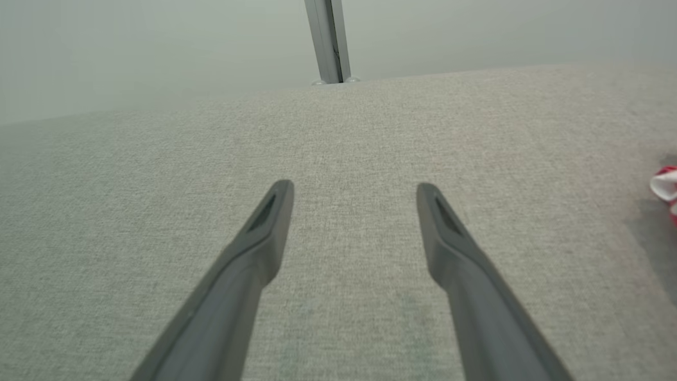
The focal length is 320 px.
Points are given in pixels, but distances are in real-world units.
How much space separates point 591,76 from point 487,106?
12.6 centimetres

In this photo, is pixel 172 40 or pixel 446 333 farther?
pixel 172 40

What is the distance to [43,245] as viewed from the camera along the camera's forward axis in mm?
209

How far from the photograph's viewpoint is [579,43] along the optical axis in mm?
524

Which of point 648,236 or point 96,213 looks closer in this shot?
point 648,236

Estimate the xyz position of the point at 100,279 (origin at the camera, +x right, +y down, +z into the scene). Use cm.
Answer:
(-13.1, 4.9, 18.1)

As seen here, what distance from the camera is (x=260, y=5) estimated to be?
1.840ft

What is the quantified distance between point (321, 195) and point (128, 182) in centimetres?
15.7

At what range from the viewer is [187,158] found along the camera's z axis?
0.259m

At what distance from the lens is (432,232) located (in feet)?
0.288

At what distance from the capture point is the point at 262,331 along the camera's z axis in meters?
0.145

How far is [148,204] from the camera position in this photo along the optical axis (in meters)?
0.222

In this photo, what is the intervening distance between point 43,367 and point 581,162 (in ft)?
1.020

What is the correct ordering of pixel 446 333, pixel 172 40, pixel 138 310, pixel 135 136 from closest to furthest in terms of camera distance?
1. pixel 446 333
2. pixel 138 310
3. pixel 135 136
4. pixel 172 40

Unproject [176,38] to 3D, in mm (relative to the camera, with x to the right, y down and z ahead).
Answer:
(-317, -298, 614)

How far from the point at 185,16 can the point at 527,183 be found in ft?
2.138

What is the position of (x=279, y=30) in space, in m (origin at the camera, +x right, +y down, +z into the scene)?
(-0.112, -0.303, 0.588)

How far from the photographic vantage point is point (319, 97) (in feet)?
1.058

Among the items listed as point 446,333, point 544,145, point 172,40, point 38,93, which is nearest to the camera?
point 446,333

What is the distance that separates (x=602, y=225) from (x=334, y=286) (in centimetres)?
14.2

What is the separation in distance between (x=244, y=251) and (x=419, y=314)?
9.1cm

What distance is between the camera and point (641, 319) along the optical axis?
12.1cm

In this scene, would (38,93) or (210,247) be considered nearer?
(210,247)
